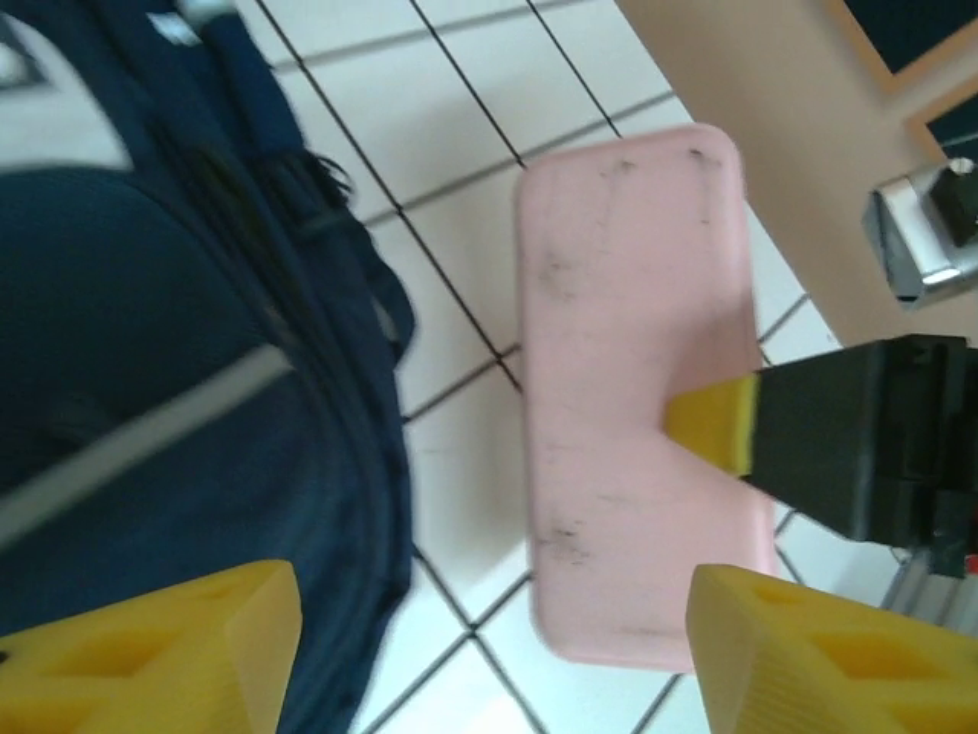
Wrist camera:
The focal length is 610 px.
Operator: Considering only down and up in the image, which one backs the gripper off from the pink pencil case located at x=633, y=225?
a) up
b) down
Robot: b)
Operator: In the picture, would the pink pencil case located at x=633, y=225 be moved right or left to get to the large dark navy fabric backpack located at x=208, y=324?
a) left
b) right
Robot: a)
